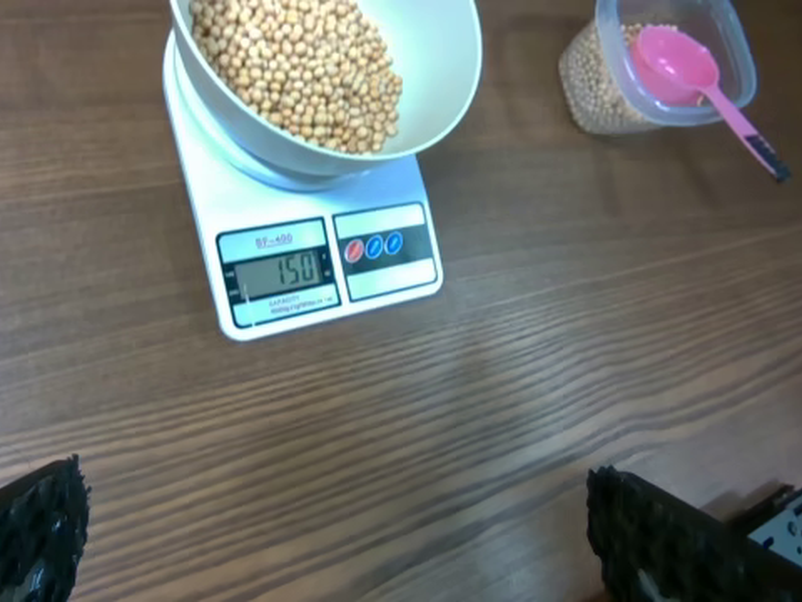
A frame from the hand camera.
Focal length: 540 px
Operator: left/right distance from the fingertips to the white bowl at <428, 27>
[A] 1.8 inches to the left [B] 1.8 inches to the right
Robot: [B]
Operator: Measure how far the display at <279, 275> is from the gripper's fingertips.
[A] 13.2 inches [B] 9.1 inches [C] 6.2 inches [D] 19.4 inches
Robot: [B]
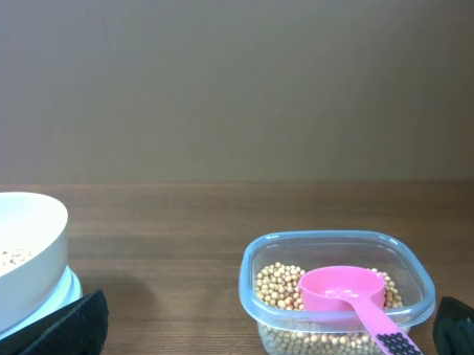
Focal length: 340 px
Operator: left/right distance from the fingertips to the pink scoop at <334, 284>
[A] 2.3 inches to the left [B] 2.3 inches to the right
Robot: [B]
Operator: Measure how far the white bowl at <8, 220> is from the gripper's fingertips.
[A] 14.6 inches [B] 8.4 inches [C] 25.3 inches [D] 43.9 inches
Robot: [A]
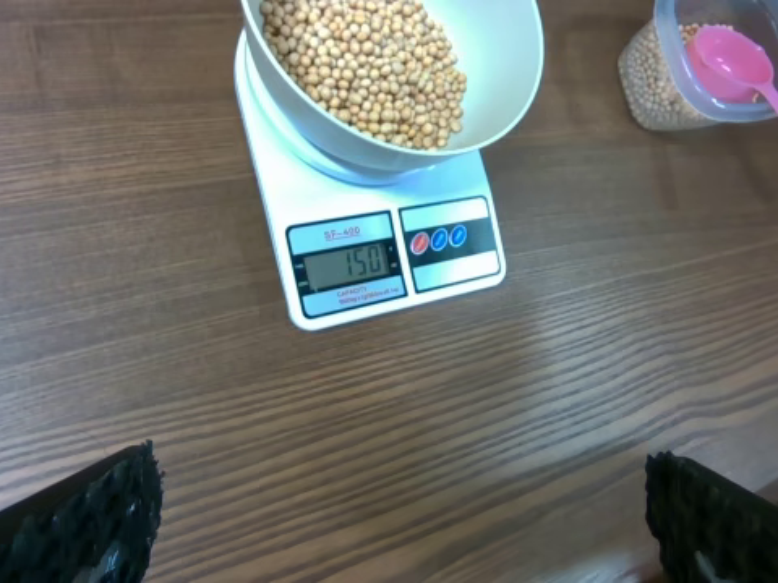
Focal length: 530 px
Operator: left/right distance from the fingertips to the display at <347, 266>
[A] 1.6 inches to the left [B] 1.6 inches to the right
Robot: [A]
Operator: Measure how far the white bowl at <491, 26> is from the gripper's fingertips.
[A] 4.7 inches [B] 11.9 inches [C] 7.5 inches
Robot: [B]
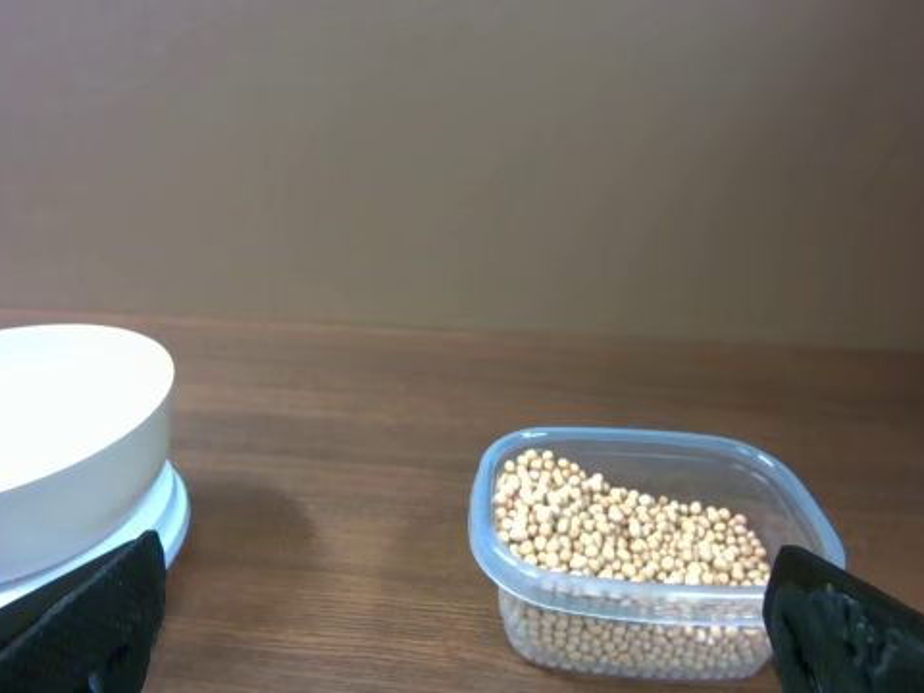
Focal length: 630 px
Operator: left/right distance from the fingertips to the glossy white bowl at <14, 416>
[A] 10.4 inches to the left [B] 10.4 inches to the right
Robot: [A]
